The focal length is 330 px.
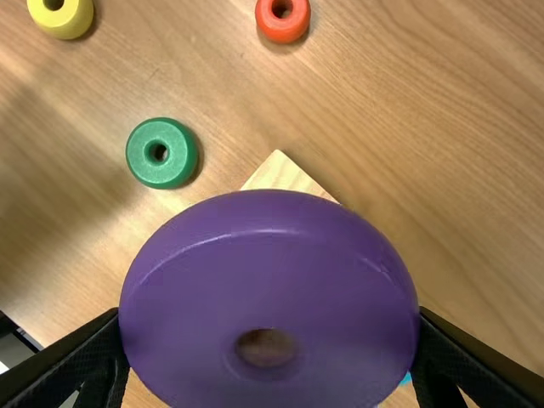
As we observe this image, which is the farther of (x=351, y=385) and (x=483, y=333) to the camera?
(x=483, y=333)

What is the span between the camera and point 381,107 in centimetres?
27.2

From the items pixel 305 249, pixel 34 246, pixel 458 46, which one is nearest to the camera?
pixel 305 249

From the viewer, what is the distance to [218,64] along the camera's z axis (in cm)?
27.5

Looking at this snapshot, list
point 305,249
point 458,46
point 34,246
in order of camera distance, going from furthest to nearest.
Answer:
point 34,246 → point 458,46 → point 305,249

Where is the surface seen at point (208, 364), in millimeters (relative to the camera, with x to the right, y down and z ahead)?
(-15, 40, 82)

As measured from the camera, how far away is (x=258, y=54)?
0.273 metres

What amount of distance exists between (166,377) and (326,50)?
0.870ft

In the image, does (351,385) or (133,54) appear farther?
(133,54)

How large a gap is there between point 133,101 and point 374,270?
27.1 centimetres

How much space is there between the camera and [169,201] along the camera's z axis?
28.4 cm

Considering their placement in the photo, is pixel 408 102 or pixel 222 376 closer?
pixel 222 376

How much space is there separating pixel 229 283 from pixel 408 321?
43 millimetres

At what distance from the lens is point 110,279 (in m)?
0.290

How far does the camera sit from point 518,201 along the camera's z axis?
27.2 cm

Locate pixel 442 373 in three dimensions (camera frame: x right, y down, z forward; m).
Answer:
(0.040, 0.038, 0.074)

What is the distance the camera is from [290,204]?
0.242 ft

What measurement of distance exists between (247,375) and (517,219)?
288mm

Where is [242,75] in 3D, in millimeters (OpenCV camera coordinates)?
(-20, -109, 275)

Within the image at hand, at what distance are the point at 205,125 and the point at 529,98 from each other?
267 mm

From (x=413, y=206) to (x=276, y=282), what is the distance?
0.238 m

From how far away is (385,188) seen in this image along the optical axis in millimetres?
276

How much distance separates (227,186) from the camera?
28.2 centimetres
